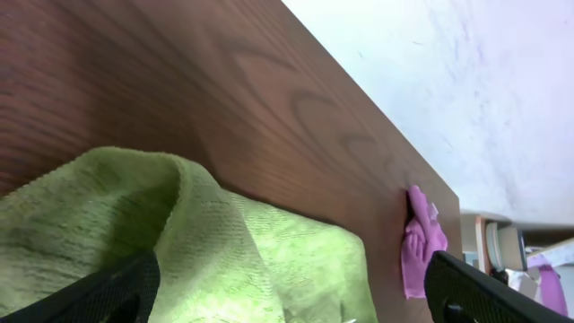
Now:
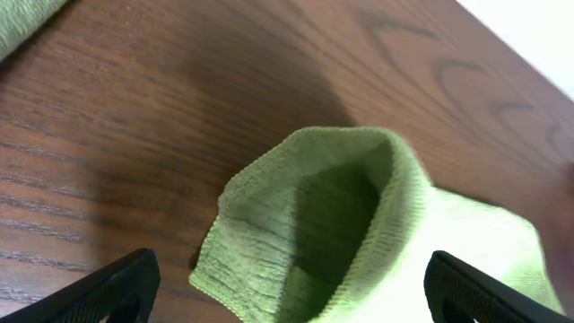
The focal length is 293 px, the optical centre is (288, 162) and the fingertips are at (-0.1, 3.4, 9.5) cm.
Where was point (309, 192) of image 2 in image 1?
[129, 212]
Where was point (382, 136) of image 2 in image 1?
[173, 163]
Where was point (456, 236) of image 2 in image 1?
[289, 252]
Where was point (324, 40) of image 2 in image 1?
[174, 56]
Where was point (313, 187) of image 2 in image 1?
[135, 207]
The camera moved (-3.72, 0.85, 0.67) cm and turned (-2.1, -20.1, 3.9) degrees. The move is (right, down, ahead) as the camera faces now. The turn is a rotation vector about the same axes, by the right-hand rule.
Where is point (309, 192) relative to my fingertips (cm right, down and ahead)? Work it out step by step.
In image 1: (129, 212)
Lens distortion: small
With the camera's turn undone = (129, 212) rotated by (2.1, 20.1, -3.9) degrees = (248, 202)
Disparity in x = 248 - 309 = -61 px
Pixels from centre = 248 - 288 = -40 px
Depth = (focal length * move right - pixels from centre * move ahead) / disparity = (293 * (-3.72) - (-40) * 0.67) / (-61) = (-1089.96 - (-26.8)) / (-61) = -1063.16 / (-61) = 17.4 cm
Right of the camera = (x - centre x) * depth / focal length = (309 - 288) * 17.4 / 293 = 1.2 cm
Down from the camera = (y - centre y) * depth / focal length = (192 - 162) * 17.4 / 293 = 1.8 cm
Offset = (right, down, depth) - fingertips = (1.2, 1.8, 17.4) - (-0.1, 3.4, 9.5) = (1.3, -1.6, 7.9) cm
Between the fingers? no
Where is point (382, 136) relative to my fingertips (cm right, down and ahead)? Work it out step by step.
In image 1: (173, 163)
Lens distortion: small
With the camera's turn undone = (173, 163) rotated by (2.1, 20.1, -3.9) degrees = (281, 156)
Disparity in x = 281 - 382 = -101 px
Pixels from centre = 281 - 288 = -7 px
Depth = (focal length * move right - pixels from centre * move ahead) / disparity = (293 * (-3.72) - (-7) * 0.67) / (-101) = (-1089.96 - (-4.69)) / (-101) = -1085.27 / (-101) = 10.7 cm
Right of the camera = (x - centre x) * depth / focal length = (382 - 288) * 10.7 / 293 = 3.4 cm
Down from the camera = (y - centre y) * depth / focal length = (136 - 162) * 10.7 / 293 = -0.9 cm
Offset = (right, down, depth) - fingertips = (3.4, -0.9, 10.7) - (-0.1, 3.4, 9.5) = (3.5, -4.3, 1.2) cm
Between the fingers? no
